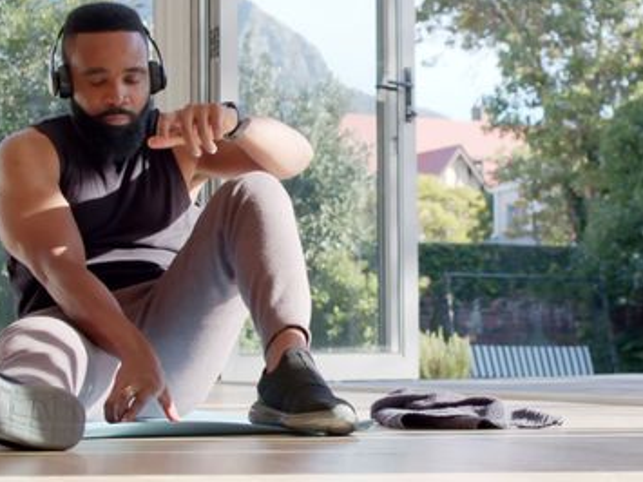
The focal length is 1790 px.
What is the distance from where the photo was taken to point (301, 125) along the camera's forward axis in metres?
5.38

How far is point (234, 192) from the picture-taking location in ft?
8.42

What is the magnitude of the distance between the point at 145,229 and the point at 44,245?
0.83 ft

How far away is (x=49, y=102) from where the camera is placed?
20.6 ft

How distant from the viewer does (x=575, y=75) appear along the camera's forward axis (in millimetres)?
13325

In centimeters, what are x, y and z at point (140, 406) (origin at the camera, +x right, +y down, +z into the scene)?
(-25, 23, 249)

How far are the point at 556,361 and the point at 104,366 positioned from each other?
9.42 metres

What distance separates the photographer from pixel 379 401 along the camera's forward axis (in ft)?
10.6

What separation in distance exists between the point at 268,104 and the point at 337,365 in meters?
0.81

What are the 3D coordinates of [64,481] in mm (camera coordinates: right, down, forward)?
(-270, 253, 1914)

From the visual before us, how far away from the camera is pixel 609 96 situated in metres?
13.3

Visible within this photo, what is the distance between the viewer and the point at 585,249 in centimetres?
1208

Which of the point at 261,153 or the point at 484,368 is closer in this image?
the point at 261,153

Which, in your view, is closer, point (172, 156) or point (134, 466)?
point (134, 466)

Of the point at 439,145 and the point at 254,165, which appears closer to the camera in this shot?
the point at 254,165

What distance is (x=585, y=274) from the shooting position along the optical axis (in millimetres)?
12053

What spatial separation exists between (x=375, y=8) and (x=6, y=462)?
11.2 ft

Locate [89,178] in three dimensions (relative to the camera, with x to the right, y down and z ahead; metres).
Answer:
(-0.34, -0.09, 2.69)

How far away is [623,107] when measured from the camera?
1205 centimetres

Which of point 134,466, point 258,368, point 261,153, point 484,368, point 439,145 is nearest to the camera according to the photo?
point 134,466

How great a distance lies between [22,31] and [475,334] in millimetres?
6129

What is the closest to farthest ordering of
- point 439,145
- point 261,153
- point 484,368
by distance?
point 261,153
point 484,368
point 439,145

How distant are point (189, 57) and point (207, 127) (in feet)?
9.66
